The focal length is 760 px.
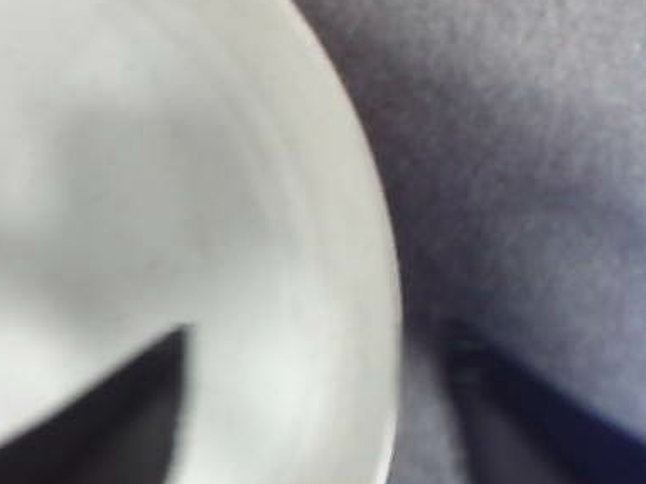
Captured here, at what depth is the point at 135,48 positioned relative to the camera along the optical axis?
5.82 inches

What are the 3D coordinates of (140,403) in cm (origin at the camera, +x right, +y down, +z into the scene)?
(-2.5, 2.2, 10.7)

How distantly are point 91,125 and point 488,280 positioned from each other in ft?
0.276

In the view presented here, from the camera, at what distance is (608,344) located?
0.145 m

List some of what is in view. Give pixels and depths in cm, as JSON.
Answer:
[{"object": "plate", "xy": [21, 176], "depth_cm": 15.6}]

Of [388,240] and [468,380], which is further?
[388,240]

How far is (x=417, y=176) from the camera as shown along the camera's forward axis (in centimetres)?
14.9

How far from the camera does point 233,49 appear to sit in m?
0.142

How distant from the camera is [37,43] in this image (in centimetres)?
15.2

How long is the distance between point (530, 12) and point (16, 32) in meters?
0.101

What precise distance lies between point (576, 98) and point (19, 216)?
0.369 feet

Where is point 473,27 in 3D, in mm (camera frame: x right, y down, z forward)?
(29, -41, 144)

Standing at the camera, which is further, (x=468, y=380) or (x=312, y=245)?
(x=312, y=245)

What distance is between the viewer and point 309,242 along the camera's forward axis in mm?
146

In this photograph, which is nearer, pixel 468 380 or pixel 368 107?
pixel 468 380

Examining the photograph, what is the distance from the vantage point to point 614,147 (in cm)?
14.1

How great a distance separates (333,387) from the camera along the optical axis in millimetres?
148

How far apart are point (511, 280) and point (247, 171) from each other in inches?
2.16
